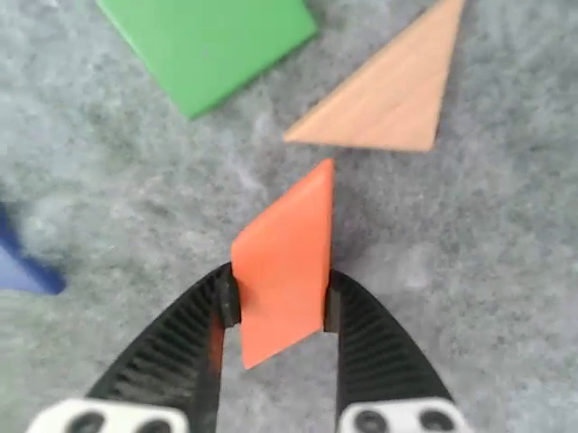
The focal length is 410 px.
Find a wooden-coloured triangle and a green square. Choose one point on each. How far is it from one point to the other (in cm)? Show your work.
Wooden-coloured triangle: at (389, 97), depth ≈ 10.1 cm
Green square: at (209, 41), depth ≈ 9.6 cm
Offset in the image plane ≈ 4.5 cm
Depth offset = 10.1 − 9.6 = 0.5 cm
Straight-line distance = √(offset in the image plane² + depth offset²) = √(4.5² + 0.5²) = 4.5 cm
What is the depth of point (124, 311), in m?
0.14
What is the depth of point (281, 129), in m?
0.11
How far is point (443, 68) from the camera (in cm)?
9.8
